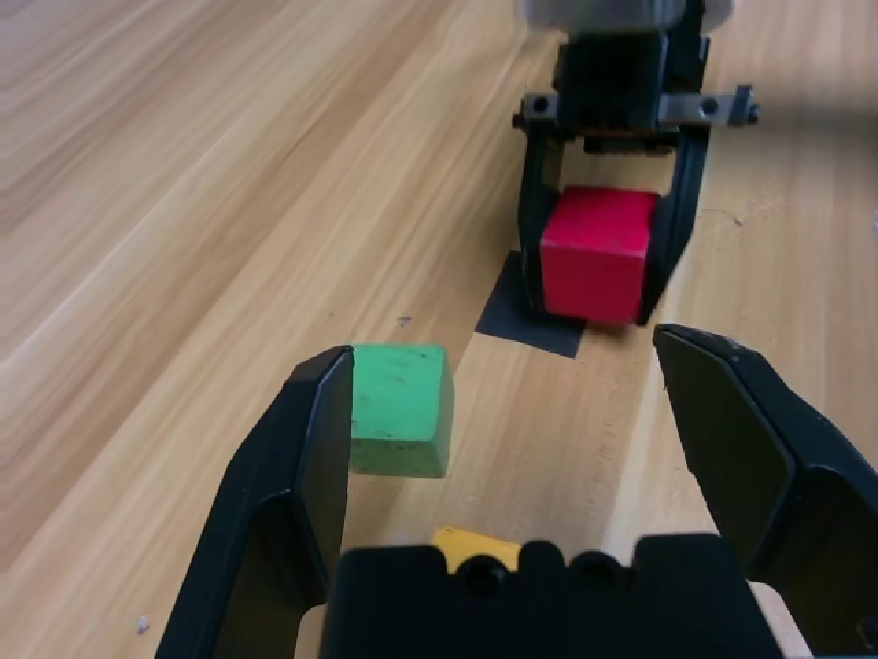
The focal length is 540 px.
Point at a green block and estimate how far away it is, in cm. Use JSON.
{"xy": [399, 407], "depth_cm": 20.1}
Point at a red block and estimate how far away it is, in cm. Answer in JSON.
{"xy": [597, 253], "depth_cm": 20.9}
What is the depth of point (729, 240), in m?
0.275
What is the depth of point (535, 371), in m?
0.245
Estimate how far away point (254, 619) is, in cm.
7.0
